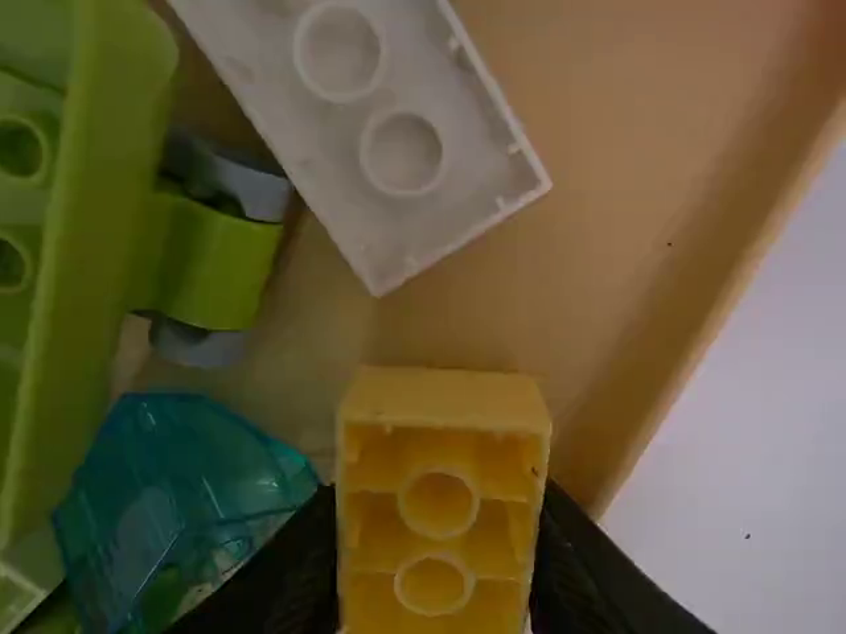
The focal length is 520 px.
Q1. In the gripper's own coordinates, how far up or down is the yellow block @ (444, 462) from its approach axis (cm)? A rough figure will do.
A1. up by 2 cm

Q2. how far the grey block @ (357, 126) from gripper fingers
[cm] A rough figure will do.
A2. approximately 7 cm

